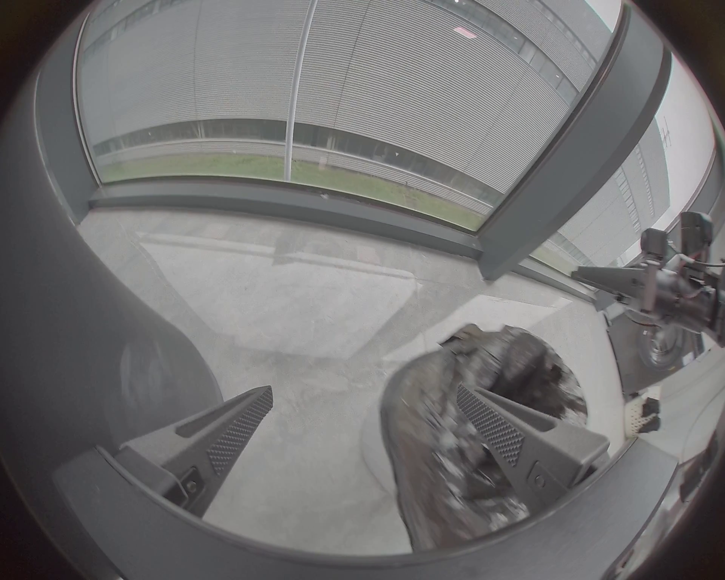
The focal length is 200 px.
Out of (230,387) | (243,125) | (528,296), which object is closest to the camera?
(230,387)

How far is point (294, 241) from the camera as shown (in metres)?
0.441

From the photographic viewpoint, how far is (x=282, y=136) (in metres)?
0.362

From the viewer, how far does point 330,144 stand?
15.40 inches

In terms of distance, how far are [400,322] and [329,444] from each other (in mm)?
266

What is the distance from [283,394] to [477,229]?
0.719 metres

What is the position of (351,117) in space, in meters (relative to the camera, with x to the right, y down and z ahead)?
(-0.024, -0.378, 0.339)

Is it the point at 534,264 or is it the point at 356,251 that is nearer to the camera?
the point at 356,251

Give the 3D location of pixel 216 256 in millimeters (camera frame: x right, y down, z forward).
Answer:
(-319, -76, 365)

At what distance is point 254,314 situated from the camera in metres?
0.331

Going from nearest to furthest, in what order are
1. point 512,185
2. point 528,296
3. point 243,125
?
point 243,125, point 512,185, point 528,296

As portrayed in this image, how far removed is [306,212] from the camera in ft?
1.511

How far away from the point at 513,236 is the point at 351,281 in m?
0.478

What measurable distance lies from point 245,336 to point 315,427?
191 mm

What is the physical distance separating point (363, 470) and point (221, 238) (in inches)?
21.58

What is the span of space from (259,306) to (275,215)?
0.254m

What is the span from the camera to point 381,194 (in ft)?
1.672

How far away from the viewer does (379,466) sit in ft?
0.836

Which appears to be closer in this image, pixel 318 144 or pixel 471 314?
pixel 318 144

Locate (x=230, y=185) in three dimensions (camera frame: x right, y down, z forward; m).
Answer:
(-0.352, -0.280, 0.422)

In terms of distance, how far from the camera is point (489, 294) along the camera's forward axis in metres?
0.547

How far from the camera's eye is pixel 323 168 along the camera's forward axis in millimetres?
443

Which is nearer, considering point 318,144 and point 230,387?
point 230,387
